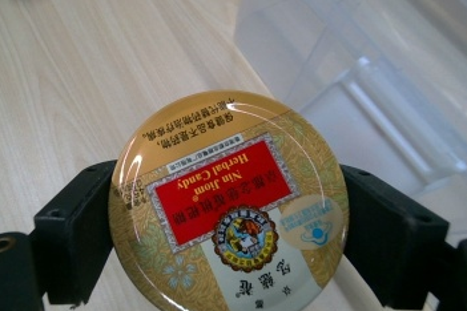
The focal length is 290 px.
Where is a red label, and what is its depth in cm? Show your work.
Position in the image: (240, 180)
Endpoints: (167, 217), (277, 165)
Span in the image = √((277 − 167)² + (217 − 165)²) = 122 px
Real span ≈ 3.4 cm
Distance = focal length × real span / span in the image = 290 × 3.4 / 122 = 8.1 cm
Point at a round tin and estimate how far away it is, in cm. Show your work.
Position in the image: (230, 206)
Endpoints: (109, 202), (347, 202)
Span in the image = 347 − 109 = 238 px
Real span ≈ 6.6 cm
Distance = focal length × real span / span in the image = 290 × 6.6 / 238 = 8.0 cm
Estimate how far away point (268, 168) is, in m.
0.081
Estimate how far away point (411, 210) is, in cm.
6.7
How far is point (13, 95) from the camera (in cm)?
23.5
